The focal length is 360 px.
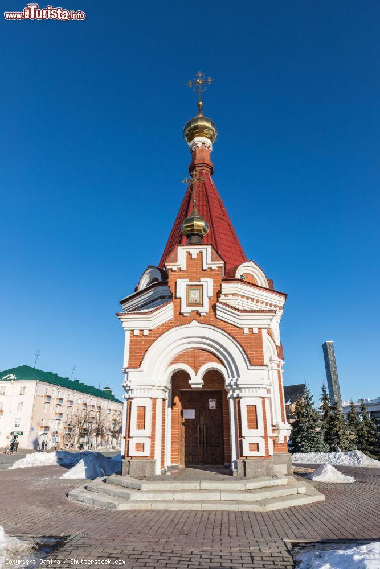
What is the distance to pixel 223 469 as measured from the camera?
365 inches

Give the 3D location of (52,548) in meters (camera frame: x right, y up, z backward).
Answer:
(-1.77, -3.40, -4.58)

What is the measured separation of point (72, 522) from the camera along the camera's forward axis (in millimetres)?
5762

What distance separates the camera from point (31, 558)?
4145 mm

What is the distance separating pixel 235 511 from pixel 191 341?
388cm

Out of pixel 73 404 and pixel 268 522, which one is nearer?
pixel 268 522

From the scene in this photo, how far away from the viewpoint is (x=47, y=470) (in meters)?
13.8

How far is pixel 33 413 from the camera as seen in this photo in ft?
122

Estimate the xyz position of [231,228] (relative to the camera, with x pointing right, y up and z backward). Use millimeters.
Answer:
(1661, 2272, -14383)

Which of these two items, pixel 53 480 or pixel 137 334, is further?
pixel 53 480

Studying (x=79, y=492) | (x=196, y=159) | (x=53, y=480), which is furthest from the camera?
(x=196, y=159)

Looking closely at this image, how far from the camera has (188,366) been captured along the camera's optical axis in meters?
9.03

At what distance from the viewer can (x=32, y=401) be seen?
123 feet

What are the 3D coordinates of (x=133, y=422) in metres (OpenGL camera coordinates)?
(-1.34, -3.25, -8.35)

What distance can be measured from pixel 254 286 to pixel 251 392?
15.1 ft

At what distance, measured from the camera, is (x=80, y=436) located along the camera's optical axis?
139 feet

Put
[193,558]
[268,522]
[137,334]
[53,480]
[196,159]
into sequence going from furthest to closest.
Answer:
[196,159], [53,480], [137,334], [268,522], [193,558]

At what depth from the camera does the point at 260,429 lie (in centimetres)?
804

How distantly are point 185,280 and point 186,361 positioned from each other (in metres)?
2.12

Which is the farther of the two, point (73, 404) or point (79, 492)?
point (73, 404)

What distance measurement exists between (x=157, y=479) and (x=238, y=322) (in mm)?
3929

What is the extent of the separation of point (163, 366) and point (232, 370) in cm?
169

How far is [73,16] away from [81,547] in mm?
12180
